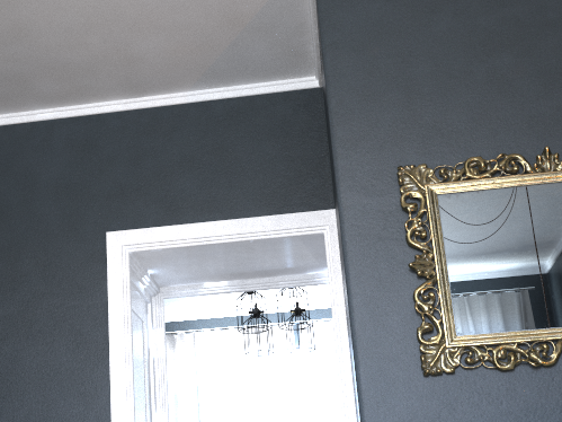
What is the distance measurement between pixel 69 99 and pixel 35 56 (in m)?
0.48

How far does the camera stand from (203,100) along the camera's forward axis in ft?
16.9

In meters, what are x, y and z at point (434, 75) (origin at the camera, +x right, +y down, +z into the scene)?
(0.57, -0.51, 3.87)

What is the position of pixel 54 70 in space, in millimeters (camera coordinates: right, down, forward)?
(-1104, -687, 4811)

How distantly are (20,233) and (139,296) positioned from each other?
81 cm

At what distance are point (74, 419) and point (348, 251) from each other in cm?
180

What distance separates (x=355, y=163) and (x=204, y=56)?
4.46 feet

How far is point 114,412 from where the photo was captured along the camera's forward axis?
4.64 meters

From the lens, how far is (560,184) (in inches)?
144

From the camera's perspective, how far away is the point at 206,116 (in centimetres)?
514

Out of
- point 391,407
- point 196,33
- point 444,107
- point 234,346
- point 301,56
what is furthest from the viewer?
point 234,346

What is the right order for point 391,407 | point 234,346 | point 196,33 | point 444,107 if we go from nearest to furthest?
point 391,407 < point 444,107 < point 196,33 < point 234,346

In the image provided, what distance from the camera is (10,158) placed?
5149mm

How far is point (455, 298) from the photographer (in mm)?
3563

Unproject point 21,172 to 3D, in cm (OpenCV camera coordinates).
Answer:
(-135, -20, 512)

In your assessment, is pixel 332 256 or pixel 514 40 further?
pixel 332 256

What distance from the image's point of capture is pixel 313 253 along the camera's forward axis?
17.7ft

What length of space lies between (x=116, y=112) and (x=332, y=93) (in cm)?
168

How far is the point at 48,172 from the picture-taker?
16.8 ft

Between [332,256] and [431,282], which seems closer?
[431,282]

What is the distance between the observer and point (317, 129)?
507 centimetres

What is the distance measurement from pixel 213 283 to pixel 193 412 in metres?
3.74

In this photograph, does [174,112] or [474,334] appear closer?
[474,334]
